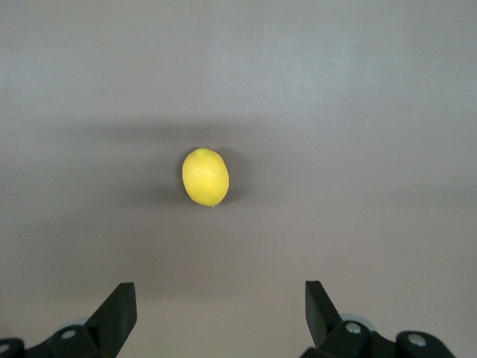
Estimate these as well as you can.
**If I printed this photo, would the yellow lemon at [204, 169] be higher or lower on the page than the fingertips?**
Higher

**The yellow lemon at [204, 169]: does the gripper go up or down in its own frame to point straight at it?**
Up

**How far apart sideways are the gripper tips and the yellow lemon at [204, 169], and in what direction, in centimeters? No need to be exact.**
Left by 3 centimeters

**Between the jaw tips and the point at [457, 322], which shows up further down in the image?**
The point at [457, 322]

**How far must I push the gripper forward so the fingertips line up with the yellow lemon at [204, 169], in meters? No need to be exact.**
0.22 meters

